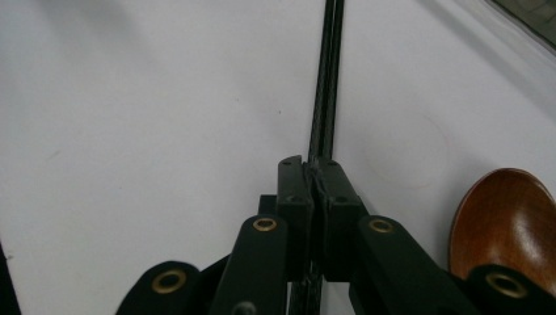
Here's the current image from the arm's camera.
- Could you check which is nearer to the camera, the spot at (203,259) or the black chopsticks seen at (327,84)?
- The spot at (203,259)
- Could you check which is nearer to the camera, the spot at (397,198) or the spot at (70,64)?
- The spot at (397,198)
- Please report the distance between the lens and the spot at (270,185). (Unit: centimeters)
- About 12.5 centimetres
